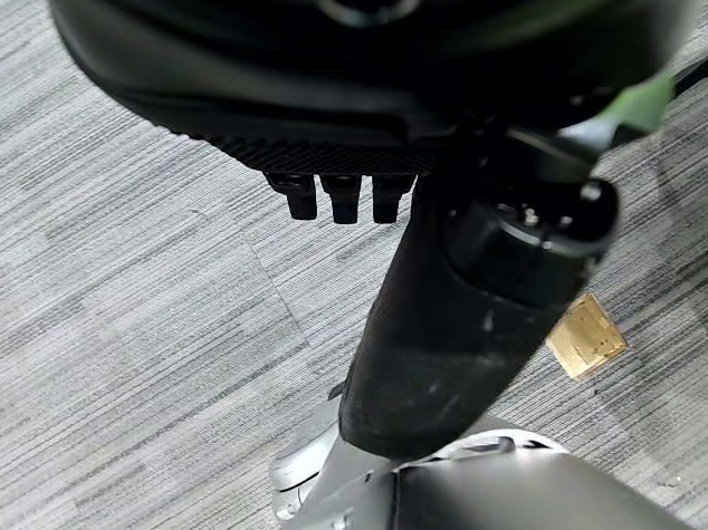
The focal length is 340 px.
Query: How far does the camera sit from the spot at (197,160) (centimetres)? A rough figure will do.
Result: 67 centimetres
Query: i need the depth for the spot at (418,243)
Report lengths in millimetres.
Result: 66 millimetres
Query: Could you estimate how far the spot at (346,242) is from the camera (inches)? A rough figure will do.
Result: 25 inches
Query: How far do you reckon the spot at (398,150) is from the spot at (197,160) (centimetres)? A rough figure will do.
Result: 70 centimetres
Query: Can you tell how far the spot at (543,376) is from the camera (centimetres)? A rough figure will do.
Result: 57 centimetres
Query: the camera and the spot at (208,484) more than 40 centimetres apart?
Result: Yes
